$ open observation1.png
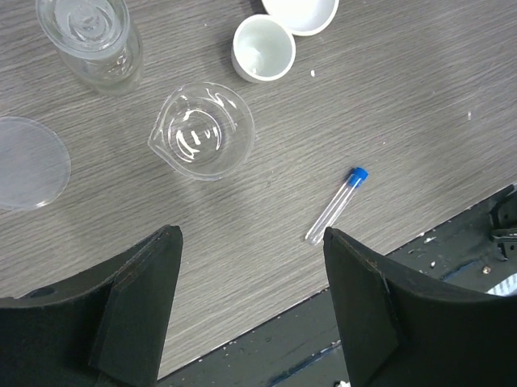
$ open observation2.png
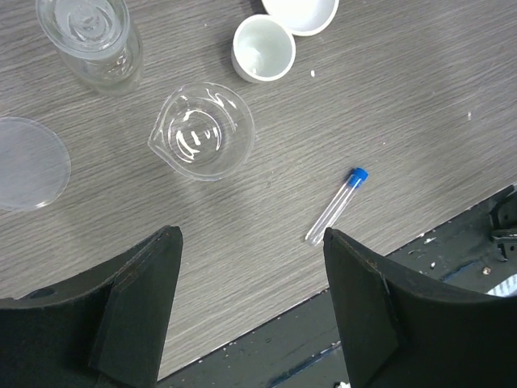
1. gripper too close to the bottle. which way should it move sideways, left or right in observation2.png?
Right.
